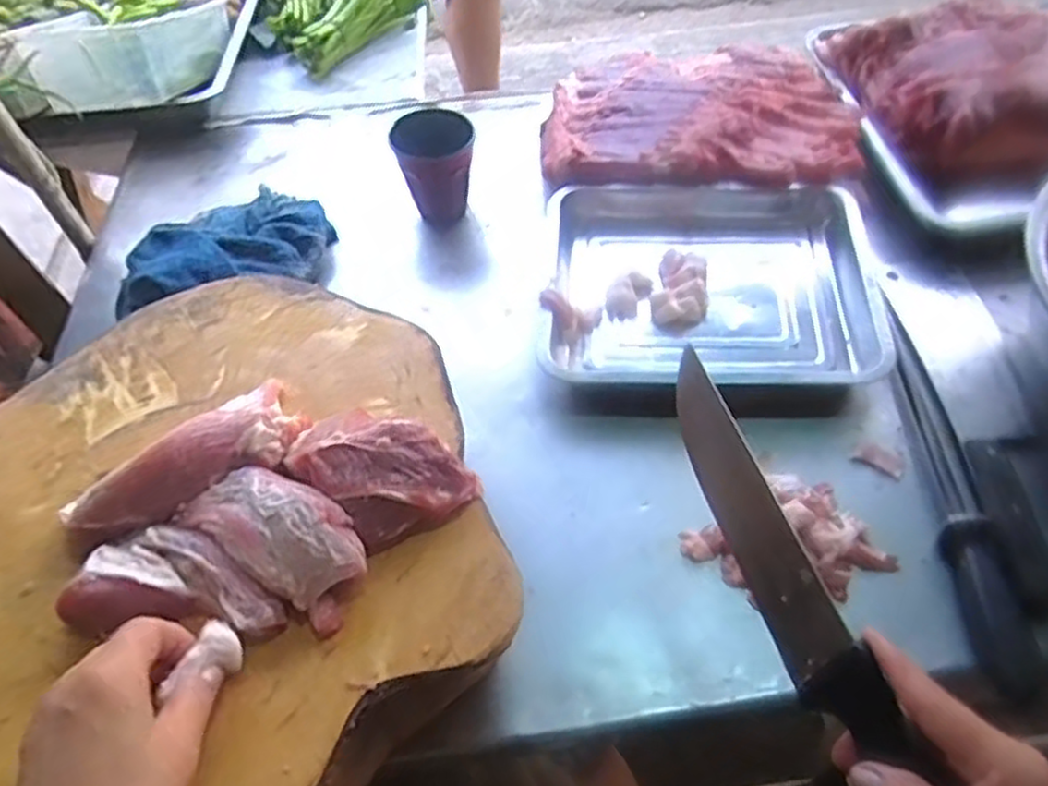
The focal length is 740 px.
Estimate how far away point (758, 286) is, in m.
0.683
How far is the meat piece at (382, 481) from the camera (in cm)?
46.9
